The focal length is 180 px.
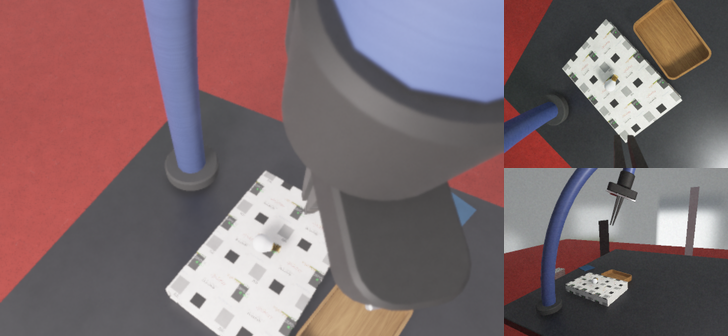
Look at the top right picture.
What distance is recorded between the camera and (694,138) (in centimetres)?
40.6

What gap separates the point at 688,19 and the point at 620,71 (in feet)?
0.58

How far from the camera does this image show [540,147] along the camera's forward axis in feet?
4.86

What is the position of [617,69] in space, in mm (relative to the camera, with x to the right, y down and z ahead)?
(3, -32, 393)

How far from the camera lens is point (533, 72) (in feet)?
1.62

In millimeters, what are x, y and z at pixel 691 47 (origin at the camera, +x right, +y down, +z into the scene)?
(156, -77, 375)

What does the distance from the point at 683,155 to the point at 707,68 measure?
20.1cm

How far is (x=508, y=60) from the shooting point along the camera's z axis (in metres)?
1.43

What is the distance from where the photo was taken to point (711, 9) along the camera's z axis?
1.173ft

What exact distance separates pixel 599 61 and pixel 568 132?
0.23 m

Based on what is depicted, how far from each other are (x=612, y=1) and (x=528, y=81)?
0.33 m

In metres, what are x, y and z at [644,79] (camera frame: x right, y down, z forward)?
(0.060, -0.010, 0.381)

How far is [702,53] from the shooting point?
1.219 ft

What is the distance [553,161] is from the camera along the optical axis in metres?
1.47

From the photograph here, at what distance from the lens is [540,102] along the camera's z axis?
47.9cm

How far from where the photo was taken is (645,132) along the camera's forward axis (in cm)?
43.4
